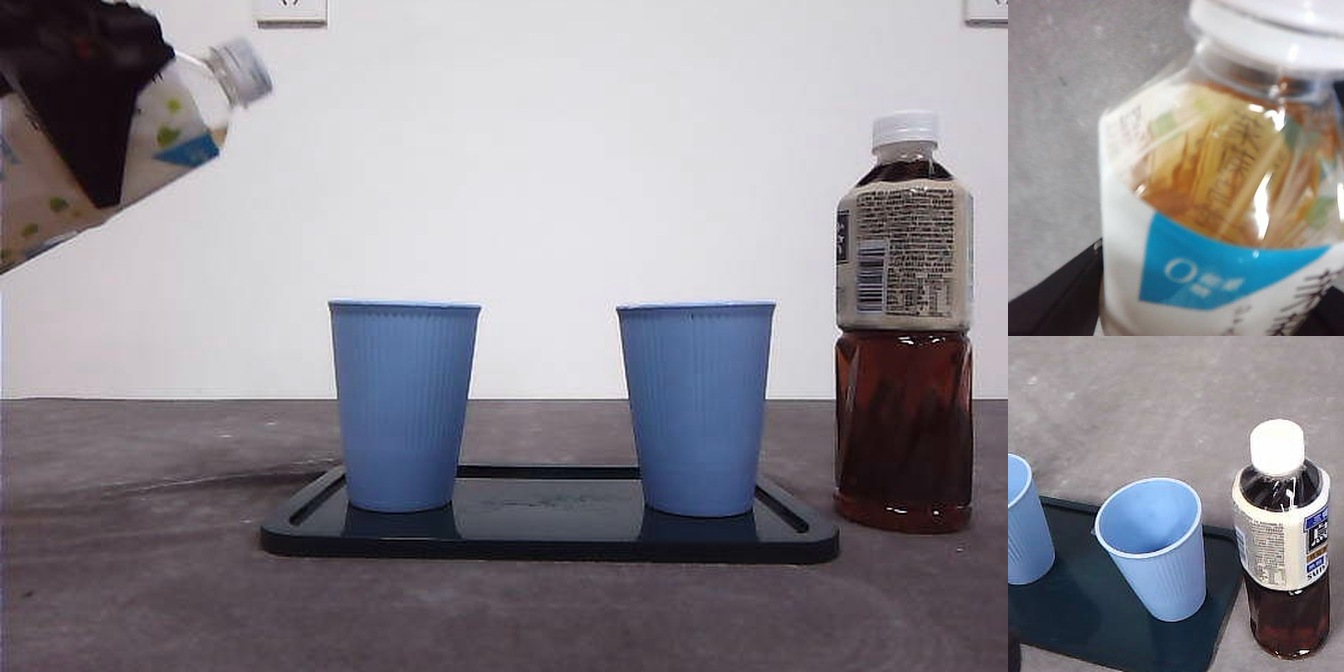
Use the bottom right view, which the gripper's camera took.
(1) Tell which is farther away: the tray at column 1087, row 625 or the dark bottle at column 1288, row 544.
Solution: My answer is the tray.
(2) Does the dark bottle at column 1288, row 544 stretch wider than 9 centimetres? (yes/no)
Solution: no
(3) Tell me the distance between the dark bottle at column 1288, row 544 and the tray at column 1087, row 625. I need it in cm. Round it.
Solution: I'd say 23 centimetres.
